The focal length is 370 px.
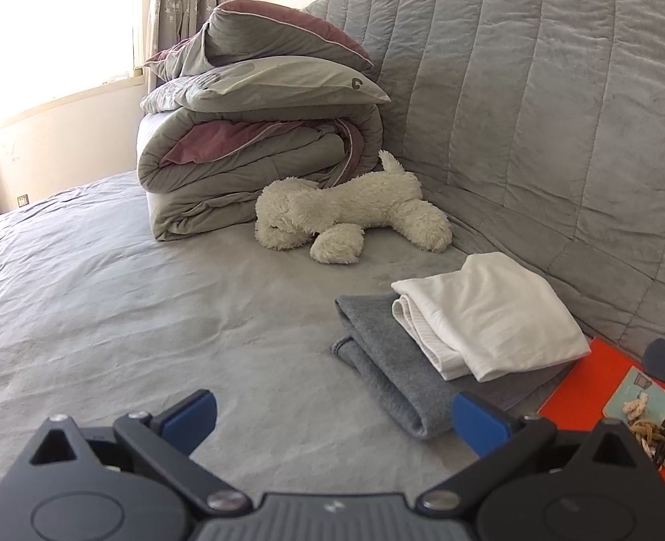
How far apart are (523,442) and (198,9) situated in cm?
262.6

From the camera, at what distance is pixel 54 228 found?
802mm

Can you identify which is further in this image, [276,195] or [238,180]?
[238,180]

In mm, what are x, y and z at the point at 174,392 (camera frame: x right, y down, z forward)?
(-164, 122, 339)

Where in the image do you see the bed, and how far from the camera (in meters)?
(93, 305), 0.476 meters

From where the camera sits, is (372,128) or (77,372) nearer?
(77,372)

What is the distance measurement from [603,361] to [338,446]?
319mm

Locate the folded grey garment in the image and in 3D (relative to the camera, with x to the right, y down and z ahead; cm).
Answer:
[388,354], at (5.0, 7.4, 31.9)

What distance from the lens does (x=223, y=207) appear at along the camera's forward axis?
2.291ft

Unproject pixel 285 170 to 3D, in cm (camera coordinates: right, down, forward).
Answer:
(-9.5, -20.4, 72.3)

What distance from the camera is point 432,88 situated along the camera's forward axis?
66.6 centimetres

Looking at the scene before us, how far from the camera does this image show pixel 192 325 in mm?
436

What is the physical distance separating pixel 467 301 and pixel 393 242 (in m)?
0.248

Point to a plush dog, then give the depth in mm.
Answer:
(353, 211), 588 mm

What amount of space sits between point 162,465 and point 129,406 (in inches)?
12.57

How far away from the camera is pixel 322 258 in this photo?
1.796ft

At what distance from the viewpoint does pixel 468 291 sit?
37.4 cm

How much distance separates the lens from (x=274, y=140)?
709 mm

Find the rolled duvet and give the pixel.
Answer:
[250,167]

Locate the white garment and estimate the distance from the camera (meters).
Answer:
(491, 317), 0.336 meters

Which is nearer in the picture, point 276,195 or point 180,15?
point 276,195

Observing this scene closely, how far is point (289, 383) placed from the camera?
1.161 feet
